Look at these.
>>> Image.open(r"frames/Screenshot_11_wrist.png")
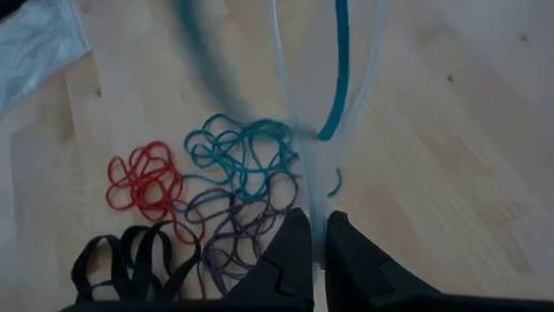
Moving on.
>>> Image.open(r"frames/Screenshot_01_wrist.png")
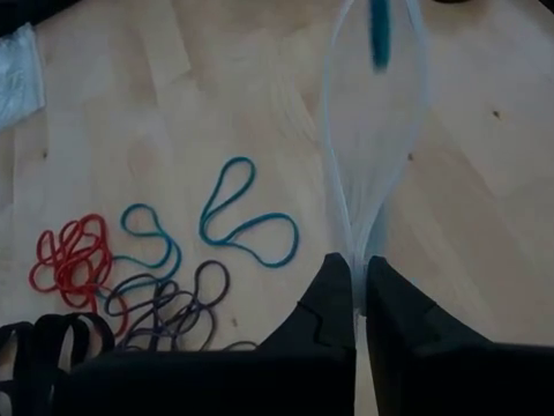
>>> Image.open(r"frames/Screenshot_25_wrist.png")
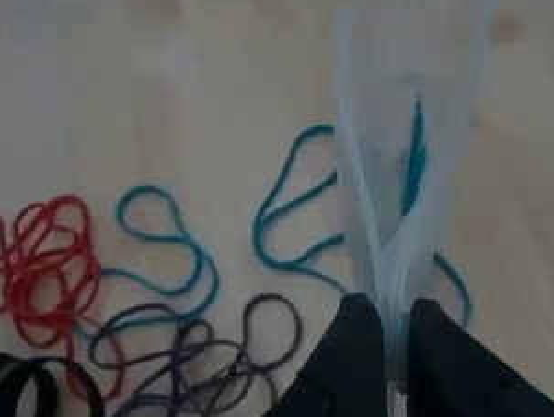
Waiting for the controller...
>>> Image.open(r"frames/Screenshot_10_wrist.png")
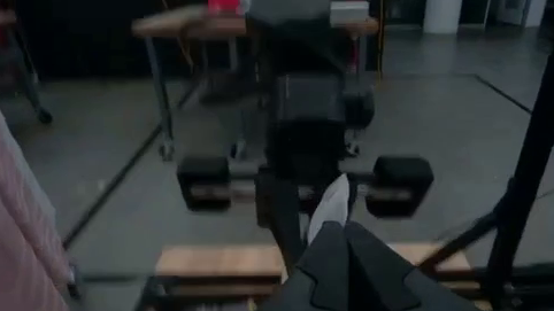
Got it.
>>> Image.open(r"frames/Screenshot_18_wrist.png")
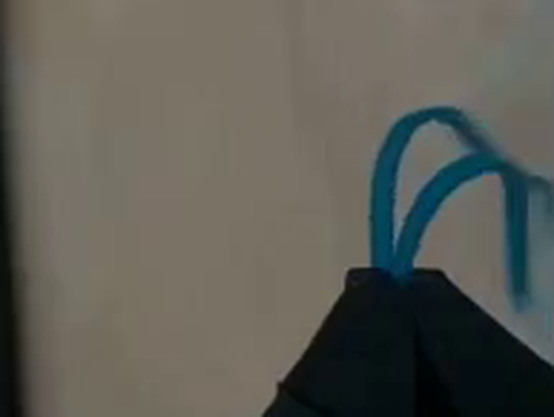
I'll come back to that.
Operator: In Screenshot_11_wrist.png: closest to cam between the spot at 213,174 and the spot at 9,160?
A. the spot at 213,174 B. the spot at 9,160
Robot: A
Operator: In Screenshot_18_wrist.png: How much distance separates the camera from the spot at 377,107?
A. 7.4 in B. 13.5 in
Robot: B
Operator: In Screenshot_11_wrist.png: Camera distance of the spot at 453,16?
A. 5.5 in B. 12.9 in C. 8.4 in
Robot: B
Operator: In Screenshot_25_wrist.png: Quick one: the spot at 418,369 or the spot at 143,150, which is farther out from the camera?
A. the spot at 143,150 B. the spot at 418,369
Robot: A
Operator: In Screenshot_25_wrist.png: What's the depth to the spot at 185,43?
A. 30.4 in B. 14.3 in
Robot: B
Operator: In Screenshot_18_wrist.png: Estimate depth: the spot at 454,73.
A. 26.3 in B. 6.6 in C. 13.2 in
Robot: C
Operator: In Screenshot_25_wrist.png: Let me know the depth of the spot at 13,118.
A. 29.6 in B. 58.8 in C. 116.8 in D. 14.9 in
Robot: D
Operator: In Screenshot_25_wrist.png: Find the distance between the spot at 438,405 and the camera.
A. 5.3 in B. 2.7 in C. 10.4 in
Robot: B
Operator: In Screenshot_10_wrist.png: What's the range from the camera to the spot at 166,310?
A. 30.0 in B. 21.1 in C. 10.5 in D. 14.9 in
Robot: A
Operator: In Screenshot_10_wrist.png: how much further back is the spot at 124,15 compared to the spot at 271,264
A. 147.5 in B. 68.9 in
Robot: A
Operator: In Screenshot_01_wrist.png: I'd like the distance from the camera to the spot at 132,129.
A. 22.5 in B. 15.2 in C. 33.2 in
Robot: B
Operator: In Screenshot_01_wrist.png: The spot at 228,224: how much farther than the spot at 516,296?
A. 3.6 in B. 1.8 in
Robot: A
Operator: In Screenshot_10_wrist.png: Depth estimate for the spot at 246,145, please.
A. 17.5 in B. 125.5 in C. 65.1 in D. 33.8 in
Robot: B
